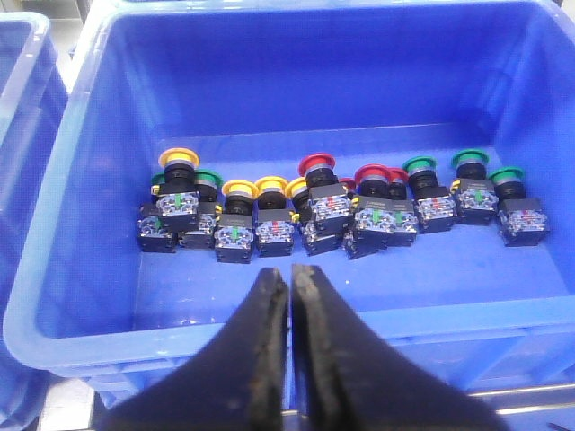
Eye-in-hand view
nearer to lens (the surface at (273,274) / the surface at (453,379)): The surface at (273,274).
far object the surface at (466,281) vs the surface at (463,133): The surface at (463,133).
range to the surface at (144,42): 17 inches.
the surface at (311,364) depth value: 3 inches.
